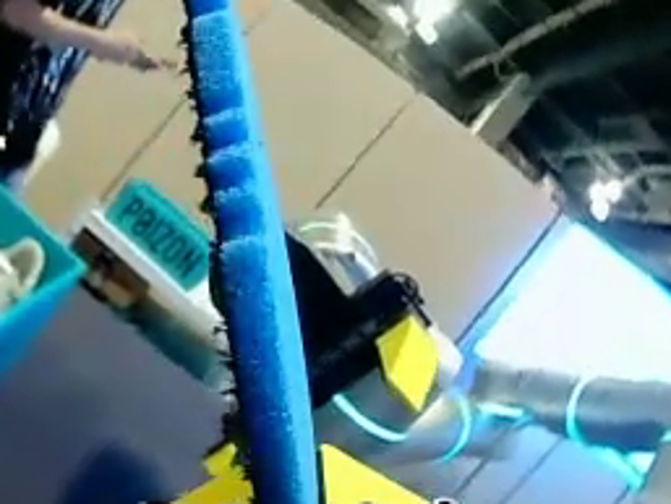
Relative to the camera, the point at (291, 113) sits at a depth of 236 centimetres.
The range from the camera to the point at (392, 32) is 678 centimetres.
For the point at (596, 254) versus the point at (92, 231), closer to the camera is the point at (92, 231).
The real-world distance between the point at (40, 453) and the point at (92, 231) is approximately 133 centimetres.
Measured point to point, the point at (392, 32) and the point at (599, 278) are 558 centimetres apart.
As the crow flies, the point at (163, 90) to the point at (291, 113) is 61 centimetres.
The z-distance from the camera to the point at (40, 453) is 51 centimetres.
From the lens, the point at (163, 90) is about 236 centimetres away.
